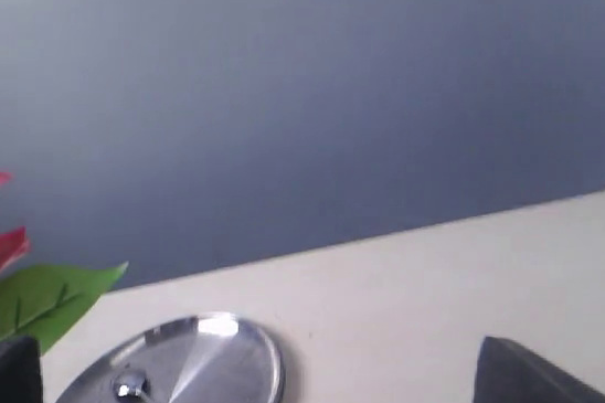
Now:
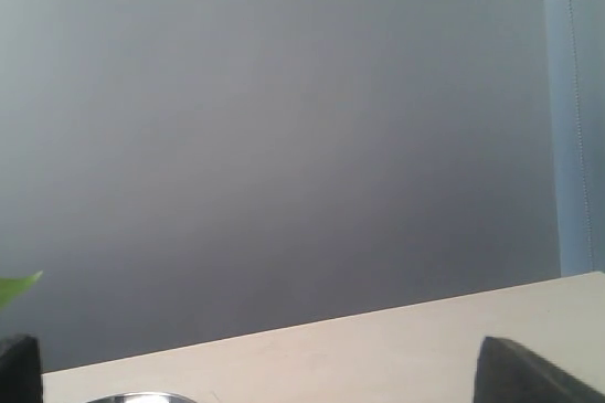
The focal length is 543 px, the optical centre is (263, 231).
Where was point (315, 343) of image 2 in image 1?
[370, 266]
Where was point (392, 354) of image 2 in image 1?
[445, 278]
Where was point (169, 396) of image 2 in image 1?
[237, 320]
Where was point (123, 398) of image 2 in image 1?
[196, 319]
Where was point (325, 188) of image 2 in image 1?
[380, 99]
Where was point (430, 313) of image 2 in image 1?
[485, 233]
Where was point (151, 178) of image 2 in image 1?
[204, 98]
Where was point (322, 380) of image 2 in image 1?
[377, 304]
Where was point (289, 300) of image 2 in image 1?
[345, 213]
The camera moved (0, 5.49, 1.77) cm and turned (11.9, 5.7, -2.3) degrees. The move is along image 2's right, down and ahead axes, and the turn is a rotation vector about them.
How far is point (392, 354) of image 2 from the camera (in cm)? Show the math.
Same point in image 1: (445, 278)
Lens distortion: small
Without the rotation = (445, 278) rotated by (-11.9, -5.7, 2.3) degrees = (388, 399)
Disparity in y = 399 - 354 = 45 px
Pixels from centre = 399 - 231 = 168 px
Depth = (focal length * move down - pixels from centre * move ahead) / disparity = (543 * 5.49 - 168 * 1.77) / 45 = (2981.07 - 297.36) / 45 = 2683.71 / 45 = 59.6 cm
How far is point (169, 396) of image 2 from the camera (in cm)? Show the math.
Same point in image 1: (237, 320)
Lens distortion: small
Without the rotation = (237, 320) rotated by (-11.9, -5.7, 2.3) degrees = (173, 441)
Disparity in y = 441 - 396 = 45 px
Pixels from centre = 441 - 231 = 210 px
Depth = (focal length * move down - pixels from centre * move ahead) / disparity = (543 * 5.49 - 210 * 1.77) / 45 = (2981.07 - 371.7) / 45 = 2609.37 / 45 = 58.0 cm
